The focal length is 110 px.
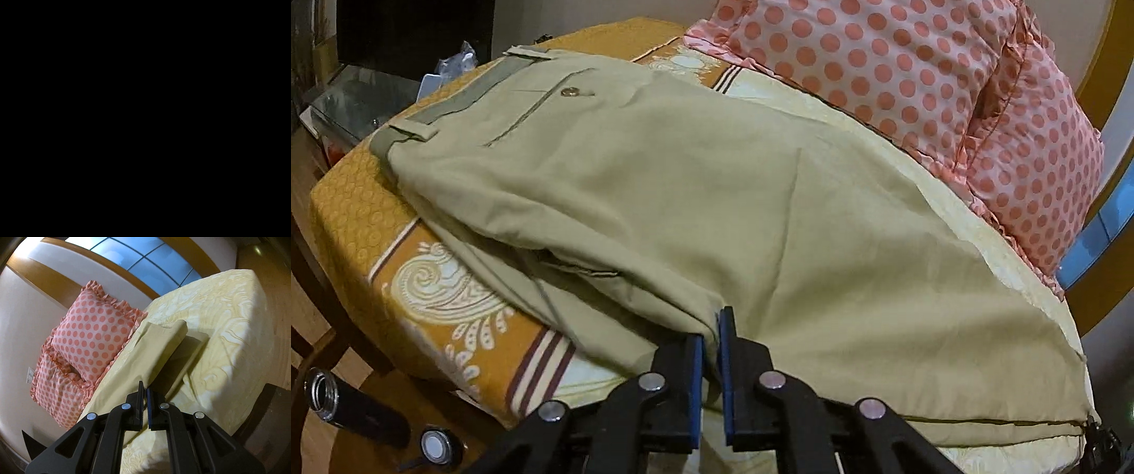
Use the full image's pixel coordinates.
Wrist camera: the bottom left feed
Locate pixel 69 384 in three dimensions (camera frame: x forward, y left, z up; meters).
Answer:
(0.505, 0.417, -0.156)

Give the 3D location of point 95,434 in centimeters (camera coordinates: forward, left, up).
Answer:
(5.3, 3.2, -5.0)

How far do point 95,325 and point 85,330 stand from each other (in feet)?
0.160

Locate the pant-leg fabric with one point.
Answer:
[160, 346]

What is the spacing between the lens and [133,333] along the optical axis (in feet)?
1.474

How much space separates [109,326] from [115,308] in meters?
0.105

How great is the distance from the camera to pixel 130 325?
0.467 meters

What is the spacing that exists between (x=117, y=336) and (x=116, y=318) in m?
0.078

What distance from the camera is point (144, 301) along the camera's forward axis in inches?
26.45

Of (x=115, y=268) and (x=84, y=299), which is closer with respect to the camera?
(x=84, y=299)

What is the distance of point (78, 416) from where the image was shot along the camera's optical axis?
49.1 centimetres

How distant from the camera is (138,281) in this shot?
0.633 m

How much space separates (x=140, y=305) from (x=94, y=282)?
0.337m

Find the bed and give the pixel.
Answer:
(236, 350)

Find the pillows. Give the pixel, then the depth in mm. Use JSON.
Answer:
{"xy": [87, 339], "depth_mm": 439}

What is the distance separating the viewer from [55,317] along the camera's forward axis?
0.513 meters

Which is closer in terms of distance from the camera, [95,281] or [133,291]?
[95,281]

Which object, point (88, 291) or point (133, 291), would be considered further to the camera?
point (133, 291)

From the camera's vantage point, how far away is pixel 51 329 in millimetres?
517

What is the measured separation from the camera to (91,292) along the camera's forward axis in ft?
1.552
